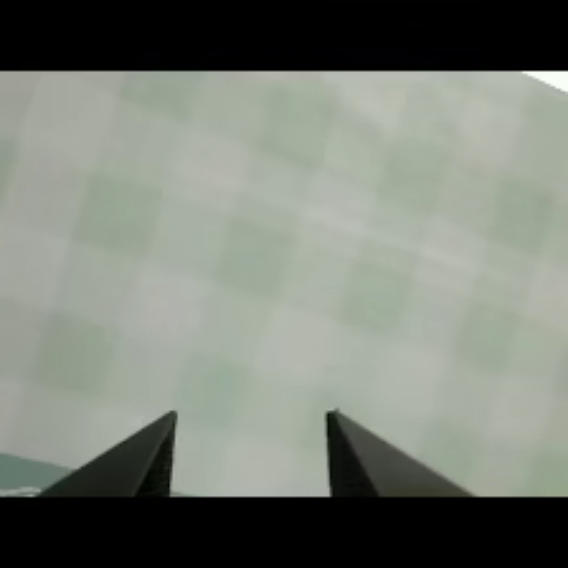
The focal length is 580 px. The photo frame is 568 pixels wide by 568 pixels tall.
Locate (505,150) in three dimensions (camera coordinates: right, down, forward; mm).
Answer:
(164, -104, 368)

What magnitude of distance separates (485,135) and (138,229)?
8.80 inches

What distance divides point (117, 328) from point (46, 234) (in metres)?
0.063

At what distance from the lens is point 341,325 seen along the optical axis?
13.78 inches

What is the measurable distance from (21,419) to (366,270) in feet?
0.703

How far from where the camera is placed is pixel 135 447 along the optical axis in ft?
0.526

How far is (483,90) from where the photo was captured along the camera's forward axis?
1.190ft

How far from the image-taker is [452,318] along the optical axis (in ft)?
1.200

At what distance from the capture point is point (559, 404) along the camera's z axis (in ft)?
1.244

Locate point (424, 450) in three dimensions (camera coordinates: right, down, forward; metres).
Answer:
(0.112, 0.084, 0.365)

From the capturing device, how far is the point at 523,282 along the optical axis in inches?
14.76

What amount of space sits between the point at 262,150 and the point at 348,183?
56mm

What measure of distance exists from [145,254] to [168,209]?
29 millimetres

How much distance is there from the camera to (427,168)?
1.171 ft

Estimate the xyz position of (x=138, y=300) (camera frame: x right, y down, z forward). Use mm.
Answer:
(-60, -9, 323)

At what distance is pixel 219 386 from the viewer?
0.335m

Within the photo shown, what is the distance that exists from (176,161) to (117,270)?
6.9 cm

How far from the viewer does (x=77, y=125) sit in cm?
31.0
